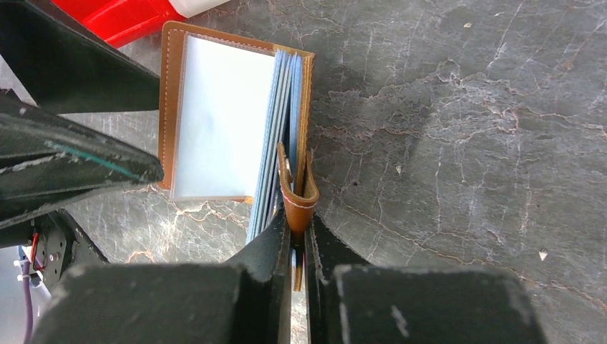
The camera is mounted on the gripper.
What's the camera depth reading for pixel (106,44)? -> 0.161 m
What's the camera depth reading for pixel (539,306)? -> 0.134 m
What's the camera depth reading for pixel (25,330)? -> 0.460 m
